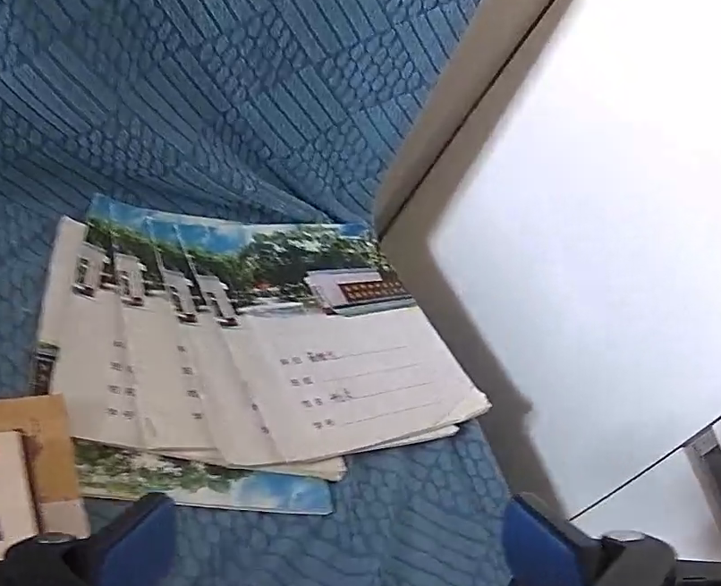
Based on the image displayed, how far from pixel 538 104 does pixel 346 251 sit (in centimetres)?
20.6

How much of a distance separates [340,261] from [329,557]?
233 millimetres

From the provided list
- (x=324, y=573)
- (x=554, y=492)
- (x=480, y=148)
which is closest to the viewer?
(x=324, y=573)

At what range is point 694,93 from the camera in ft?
1.356

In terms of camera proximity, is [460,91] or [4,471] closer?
[4,471]

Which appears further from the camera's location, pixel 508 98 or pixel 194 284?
pixel 508 98

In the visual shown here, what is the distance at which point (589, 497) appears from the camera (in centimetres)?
46.9

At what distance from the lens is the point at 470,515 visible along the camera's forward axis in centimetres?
40.2

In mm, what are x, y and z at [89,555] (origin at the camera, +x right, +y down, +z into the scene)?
(-42, 40, 93)

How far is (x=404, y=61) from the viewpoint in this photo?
46.3cm

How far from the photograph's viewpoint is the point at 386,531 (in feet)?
1.186

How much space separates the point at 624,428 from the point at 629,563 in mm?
397

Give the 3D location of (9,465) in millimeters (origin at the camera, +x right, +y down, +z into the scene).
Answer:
(-154, 74, 260)

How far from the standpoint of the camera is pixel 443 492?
0.407 metres

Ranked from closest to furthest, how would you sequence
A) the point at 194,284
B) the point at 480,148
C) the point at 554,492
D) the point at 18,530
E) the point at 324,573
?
the point at 18,530 → the point at 324,573 → the point at 194,284 → the point at 554,492 → the point at 480,148

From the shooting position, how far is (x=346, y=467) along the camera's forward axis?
0.383 m

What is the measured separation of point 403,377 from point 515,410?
141 millimetres

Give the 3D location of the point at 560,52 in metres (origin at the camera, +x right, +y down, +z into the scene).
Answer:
(0.165, -0.201, 0.518)

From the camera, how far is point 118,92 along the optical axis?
38.7 centimetres

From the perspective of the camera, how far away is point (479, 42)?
57.0 centimetres

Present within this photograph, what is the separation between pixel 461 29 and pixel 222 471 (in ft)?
1.118

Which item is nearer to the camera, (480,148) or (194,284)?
(194,284)

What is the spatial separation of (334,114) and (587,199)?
20.1 cm
